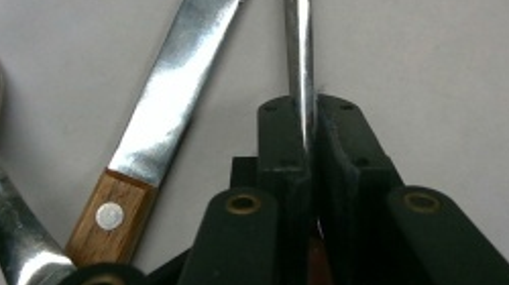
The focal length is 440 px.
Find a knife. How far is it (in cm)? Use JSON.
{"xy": [108, 229], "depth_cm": 9.8}
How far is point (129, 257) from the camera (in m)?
0.100
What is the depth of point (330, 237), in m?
0.083
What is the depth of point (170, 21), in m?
0.123
